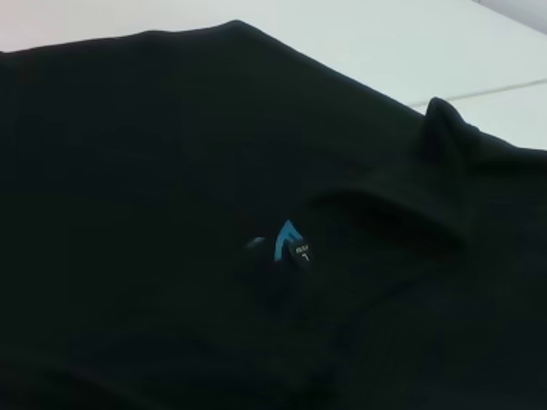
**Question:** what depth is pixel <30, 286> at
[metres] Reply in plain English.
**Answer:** The camera sees pixel <30, 286> at a depth of 0.341 m.

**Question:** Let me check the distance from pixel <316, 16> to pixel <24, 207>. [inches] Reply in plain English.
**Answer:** The actual distance between pixel <316, 16> and pixel <24, 207> is close to 17.1 in.

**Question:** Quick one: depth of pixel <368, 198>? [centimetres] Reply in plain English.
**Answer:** The z-distance from the camera to pixel <368, 198> is 44.3 cm.

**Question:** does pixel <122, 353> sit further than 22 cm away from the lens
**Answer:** yes

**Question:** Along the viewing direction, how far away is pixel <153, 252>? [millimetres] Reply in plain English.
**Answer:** Pixel <153, 252> lies at roughly 376 mm from the camera.

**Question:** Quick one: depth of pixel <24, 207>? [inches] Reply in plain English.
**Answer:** From the viewpoint of this photo, pixel <24, 207> is 15.1 in away.

